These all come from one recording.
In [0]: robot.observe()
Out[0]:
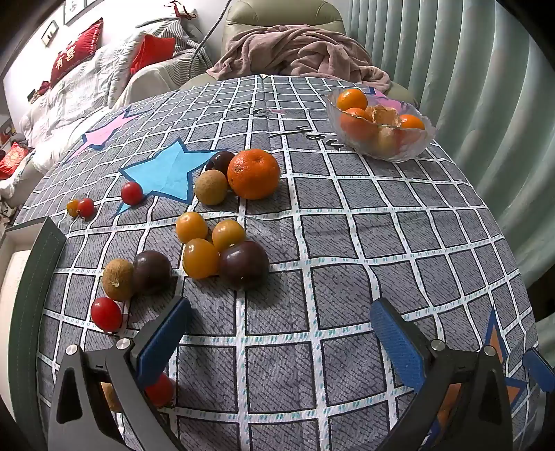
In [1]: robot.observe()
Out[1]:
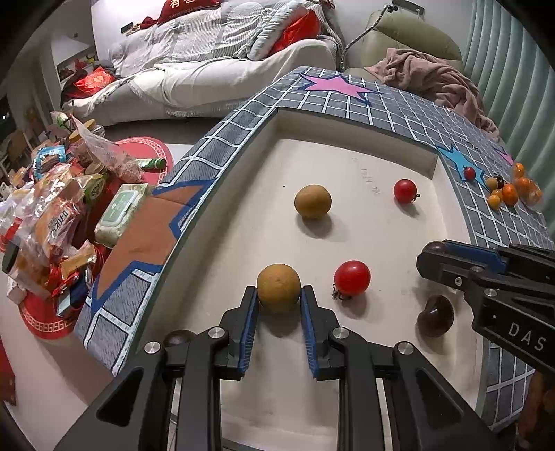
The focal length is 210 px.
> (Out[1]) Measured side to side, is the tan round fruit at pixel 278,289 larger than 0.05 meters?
No
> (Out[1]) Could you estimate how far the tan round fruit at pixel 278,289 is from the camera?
0.107 meters
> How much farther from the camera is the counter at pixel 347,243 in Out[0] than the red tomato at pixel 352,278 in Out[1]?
0.022 meters
